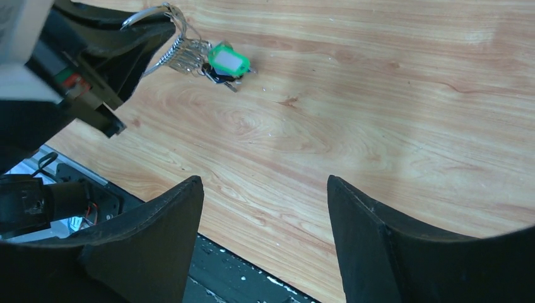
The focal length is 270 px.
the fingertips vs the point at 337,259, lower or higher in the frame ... higher
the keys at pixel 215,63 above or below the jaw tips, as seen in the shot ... above
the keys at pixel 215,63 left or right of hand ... left
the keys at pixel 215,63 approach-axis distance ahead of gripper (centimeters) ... 13.6
